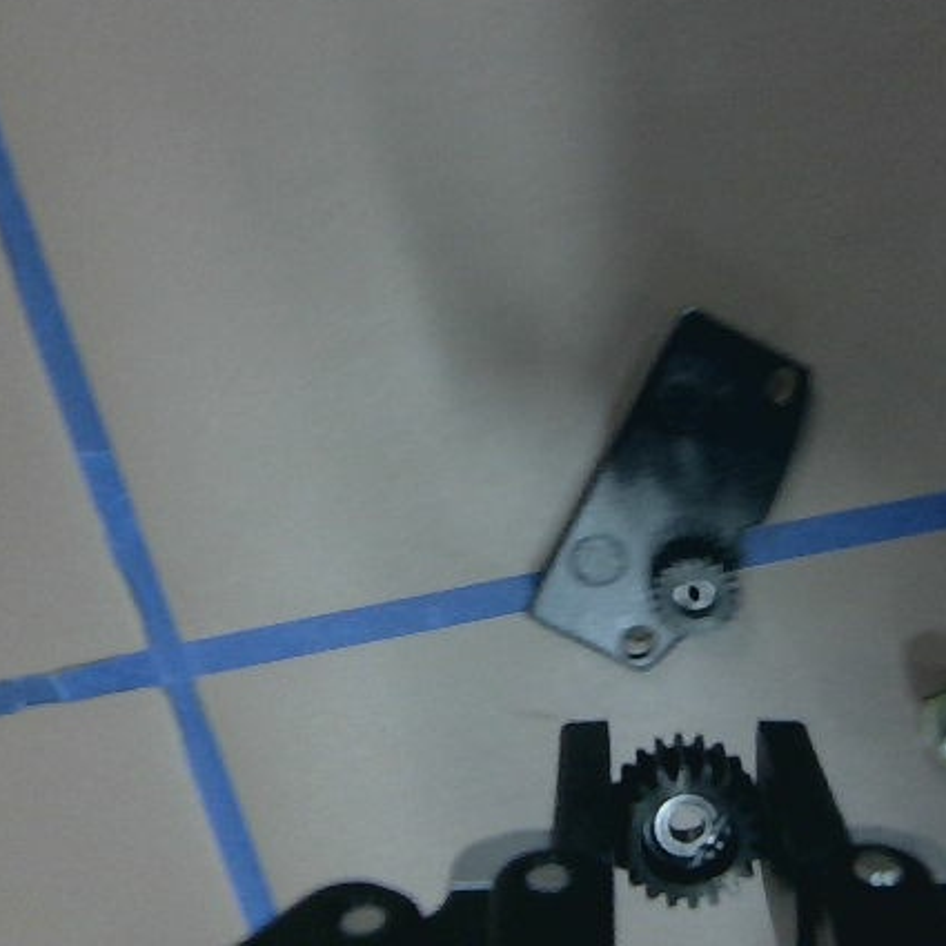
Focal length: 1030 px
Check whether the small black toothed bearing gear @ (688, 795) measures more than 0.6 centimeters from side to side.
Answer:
yes
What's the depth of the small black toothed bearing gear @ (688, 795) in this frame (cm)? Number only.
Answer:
14.2
